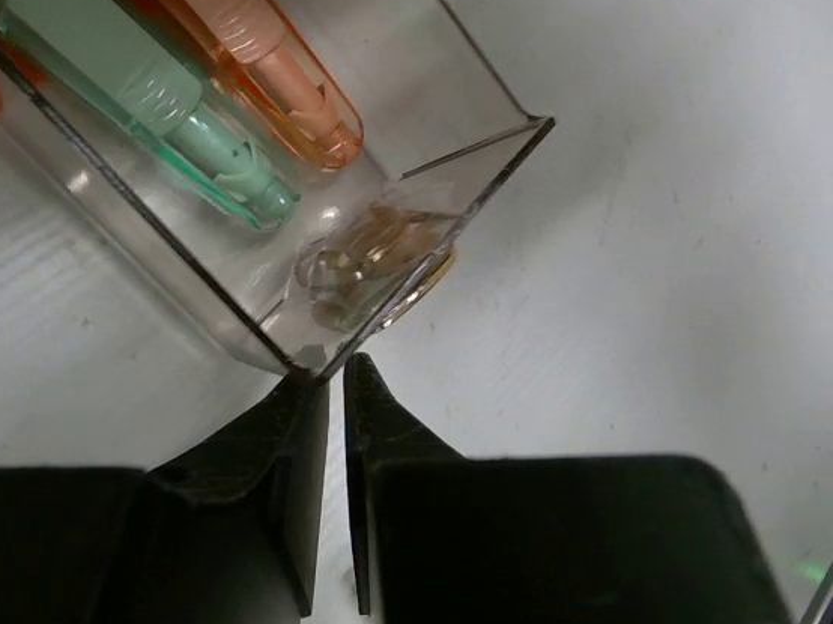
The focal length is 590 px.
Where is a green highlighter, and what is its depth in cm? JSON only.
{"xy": [48, 8], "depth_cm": 11.5}
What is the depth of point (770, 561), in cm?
26.9
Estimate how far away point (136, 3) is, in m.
0.14
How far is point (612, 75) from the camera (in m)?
0.24
